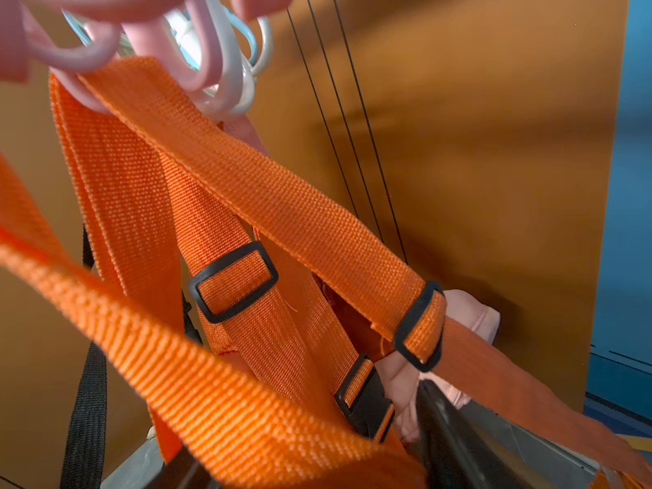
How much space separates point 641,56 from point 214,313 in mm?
274

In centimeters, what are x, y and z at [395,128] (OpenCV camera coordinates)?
(7.4, -11.5, 28.8)

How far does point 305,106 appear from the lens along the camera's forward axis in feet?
1.228

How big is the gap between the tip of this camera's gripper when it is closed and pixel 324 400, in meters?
0.107

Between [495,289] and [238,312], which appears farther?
[495,289]

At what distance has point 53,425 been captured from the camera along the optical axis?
53.2 cm

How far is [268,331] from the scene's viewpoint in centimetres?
16.7

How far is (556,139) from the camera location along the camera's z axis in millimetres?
194

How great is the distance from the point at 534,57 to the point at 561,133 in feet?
0.175

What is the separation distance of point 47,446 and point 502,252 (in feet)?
2.695

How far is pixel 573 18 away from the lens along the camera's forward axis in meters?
0.157

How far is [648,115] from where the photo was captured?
0.158m

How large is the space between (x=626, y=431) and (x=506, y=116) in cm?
34.5

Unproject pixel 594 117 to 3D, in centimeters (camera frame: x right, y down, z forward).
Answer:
(17.8, -7.8, 17.4)

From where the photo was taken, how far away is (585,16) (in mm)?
153

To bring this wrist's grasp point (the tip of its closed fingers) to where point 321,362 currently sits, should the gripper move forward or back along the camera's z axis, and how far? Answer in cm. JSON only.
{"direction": "forward", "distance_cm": 10.2}

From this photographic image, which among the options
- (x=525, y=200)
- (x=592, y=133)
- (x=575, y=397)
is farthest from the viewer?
(x=575, y=397)

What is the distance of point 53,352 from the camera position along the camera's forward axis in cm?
51.3

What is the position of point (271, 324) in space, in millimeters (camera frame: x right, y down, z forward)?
(-33, 45, 169)

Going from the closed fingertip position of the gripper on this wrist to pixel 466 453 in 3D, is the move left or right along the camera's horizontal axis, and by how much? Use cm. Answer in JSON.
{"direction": "right", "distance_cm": 2.9}

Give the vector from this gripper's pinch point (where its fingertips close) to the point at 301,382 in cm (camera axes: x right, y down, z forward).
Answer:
(-1.9, 3.3, 8.1)

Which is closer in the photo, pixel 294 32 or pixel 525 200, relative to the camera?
pixel 525 200

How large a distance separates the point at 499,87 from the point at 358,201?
22.2cm

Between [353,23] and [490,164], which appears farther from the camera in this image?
[353,23]

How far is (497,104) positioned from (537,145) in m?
0.042

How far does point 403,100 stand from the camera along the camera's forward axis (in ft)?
0.862

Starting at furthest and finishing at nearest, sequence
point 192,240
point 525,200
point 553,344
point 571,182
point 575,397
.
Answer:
point 575,397, point 553,344, point 525,200, point 571,182, point 192,240
